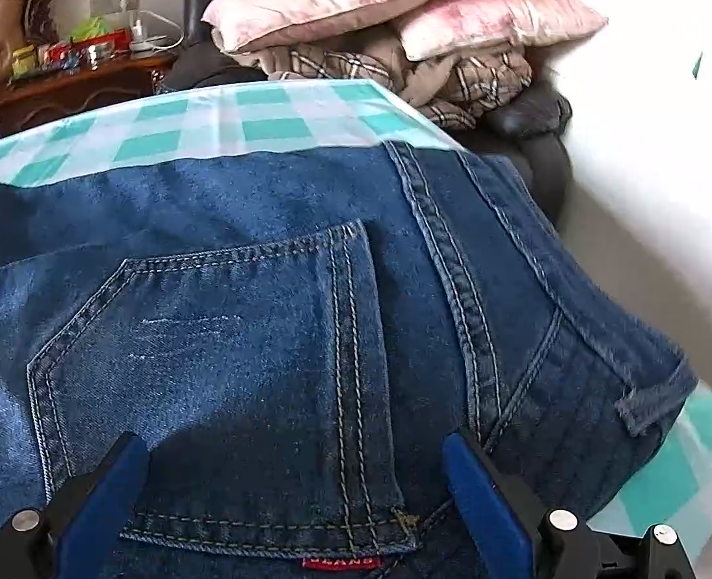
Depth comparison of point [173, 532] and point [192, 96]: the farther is point [192, 96].
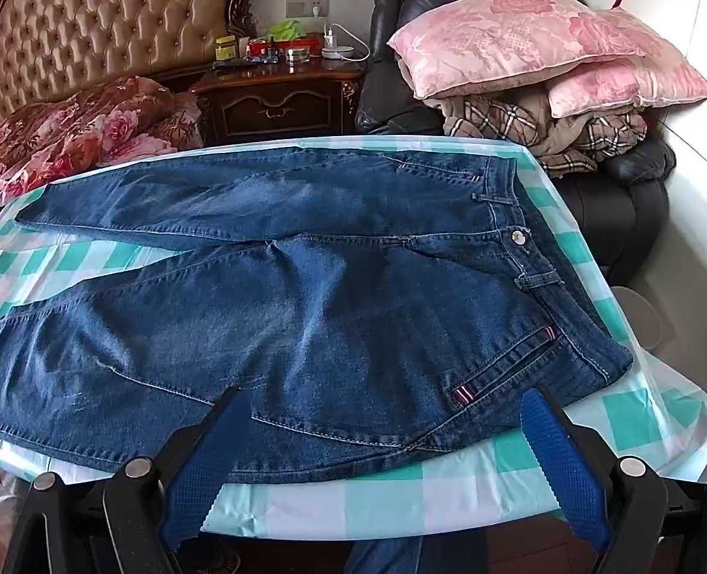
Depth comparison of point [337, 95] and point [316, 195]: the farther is point [337, 95].
